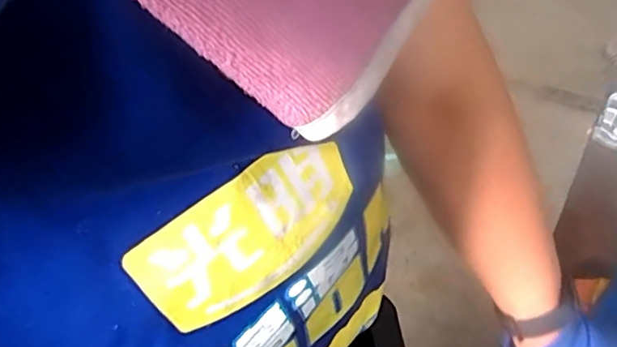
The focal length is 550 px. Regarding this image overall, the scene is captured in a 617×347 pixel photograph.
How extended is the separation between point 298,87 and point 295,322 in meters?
0.104

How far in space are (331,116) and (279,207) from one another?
5.1cm

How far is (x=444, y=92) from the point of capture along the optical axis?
31.2 centimetres

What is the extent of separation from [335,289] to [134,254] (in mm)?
85

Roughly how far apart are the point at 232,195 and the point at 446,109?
0.181 m

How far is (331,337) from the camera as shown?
0.248m

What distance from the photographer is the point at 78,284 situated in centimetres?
16.3

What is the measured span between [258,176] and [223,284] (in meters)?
0.036

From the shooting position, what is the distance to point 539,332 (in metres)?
0.378

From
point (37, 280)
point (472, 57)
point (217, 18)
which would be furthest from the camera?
point (472, 57)

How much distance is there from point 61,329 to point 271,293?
6.4cm

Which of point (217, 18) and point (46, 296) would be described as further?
point (46, 296)

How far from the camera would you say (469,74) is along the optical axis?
12.18 inches

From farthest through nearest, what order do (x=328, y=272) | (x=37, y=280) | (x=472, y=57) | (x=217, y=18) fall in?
(x=472, y=57), (x=328, y=272), (x=37, y=280), (x=217, y=18)

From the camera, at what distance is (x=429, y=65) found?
0.310 metres

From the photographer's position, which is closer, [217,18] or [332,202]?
[217,18]

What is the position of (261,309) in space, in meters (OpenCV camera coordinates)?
(-0.015, 0.046, 0.195)

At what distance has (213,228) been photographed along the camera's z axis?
173 mm

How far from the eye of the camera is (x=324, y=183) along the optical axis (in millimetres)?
190

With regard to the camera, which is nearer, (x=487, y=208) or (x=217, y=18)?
(x=217, y=18)

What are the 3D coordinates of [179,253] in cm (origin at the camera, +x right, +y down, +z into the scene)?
(-3.8, 2.3, 17.1)

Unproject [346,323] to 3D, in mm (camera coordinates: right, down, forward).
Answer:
(18, 68, 254)

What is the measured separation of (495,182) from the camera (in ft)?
1.079
